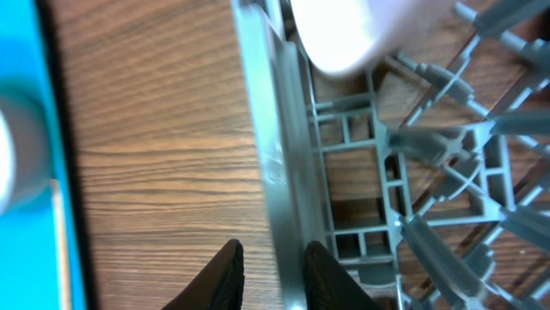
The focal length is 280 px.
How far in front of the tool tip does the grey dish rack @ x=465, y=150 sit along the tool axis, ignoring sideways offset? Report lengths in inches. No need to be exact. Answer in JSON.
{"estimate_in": 3}
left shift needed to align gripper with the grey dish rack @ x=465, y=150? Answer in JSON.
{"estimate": false}
